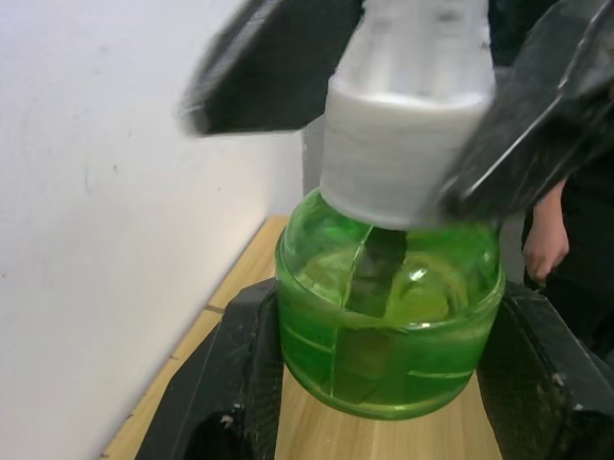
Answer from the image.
Query: What's the minimum gripper opening that fits around the green liquid bottle located at x=385, y=361? Tell me briefly.
Result: It measures about 36 millimeters.
Query: Tell me how far it is between the green liquid bottle located at x=385, y=361 and the white cap located at x=413, y=82. Tell me briefly.
Result: Around 42 millimeters.
Query: What distance is the white cap located at x=413, y=82 from the camera at? Tell me briefly.
Result: I'd estimate 52 millimeters.
Query: i need the depth for the green liquid bottle located at x=385, y=361
Tell me briefly.
Result: Close to 69 millimeters.
